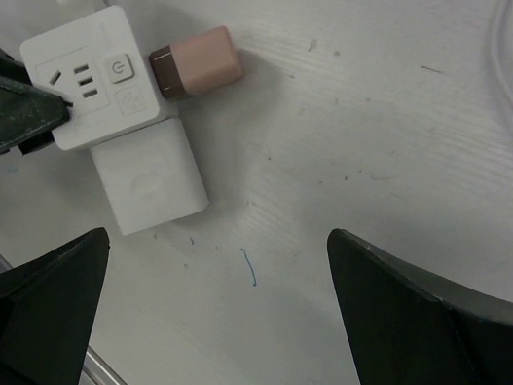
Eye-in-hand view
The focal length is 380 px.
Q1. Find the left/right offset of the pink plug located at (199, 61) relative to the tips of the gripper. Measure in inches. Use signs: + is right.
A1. -0.4

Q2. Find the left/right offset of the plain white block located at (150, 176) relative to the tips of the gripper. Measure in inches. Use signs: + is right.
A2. -1.5

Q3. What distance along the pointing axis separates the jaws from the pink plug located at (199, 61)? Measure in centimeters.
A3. 10.9

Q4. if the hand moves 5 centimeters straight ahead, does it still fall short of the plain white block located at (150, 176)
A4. yes

